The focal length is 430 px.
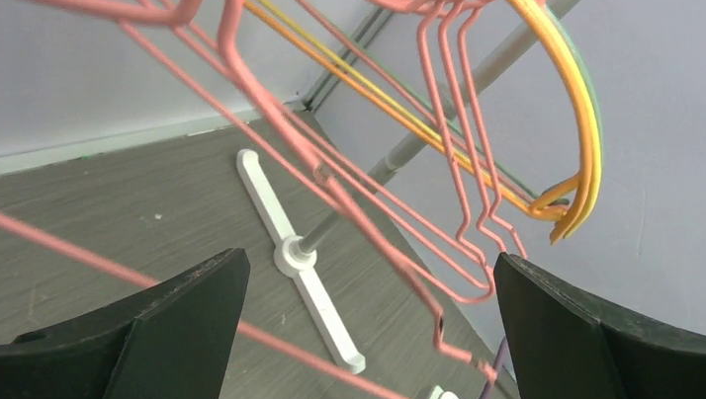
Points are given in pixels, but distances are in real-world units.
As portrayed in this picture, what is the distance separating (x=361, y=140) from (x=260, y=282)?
400mm

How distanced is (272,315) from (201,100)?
0.339 meters

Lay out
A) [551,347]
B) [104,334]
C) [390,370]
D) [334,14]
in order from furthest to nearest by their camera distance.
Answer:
[334,14], [390,370], [551,347], [104,334]

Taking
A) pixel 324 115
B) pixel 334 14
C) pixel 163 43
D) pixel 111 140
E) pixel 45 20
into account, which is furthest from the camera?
pixel 324 115

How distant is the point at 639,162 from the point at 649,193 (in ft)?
0.160

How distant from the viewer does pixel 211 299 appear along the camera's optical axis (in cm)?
11.8

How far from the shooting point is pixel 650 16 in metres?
0.557

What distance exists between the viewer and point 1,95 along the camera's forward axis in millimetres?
437

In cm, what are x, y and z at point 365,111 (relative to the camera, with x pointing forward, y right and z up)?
(85.3, 2.6, 17.5)

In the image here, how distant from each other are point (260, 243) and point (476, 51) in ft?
1.515

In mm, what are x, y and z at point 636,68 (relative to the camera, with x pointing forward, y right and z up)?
(581, 399, 185)

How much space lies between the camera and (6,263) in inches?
17.27

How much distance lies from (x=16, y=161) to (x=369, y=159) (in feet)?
1.852

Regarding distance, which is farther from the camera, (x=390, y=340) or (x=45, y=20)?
(x=390, y=340)

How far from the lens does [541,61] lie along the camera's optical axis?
0.647 m

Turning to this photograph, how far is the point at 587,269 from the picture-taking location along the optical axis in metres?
0.691

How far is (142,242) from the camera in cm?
52.9

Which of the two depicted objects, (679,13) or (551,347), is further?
(679,13)

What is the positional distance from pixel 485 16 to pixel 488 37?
0.105 feet

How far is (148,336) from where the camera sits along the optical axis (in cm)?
8.7

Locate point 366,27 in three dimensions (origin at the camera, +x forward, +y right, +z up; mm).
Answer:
(778, 25, 312)

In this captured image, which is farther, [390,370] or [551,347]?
[390,370]

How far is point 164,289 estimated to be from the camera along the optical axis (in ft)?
0.345
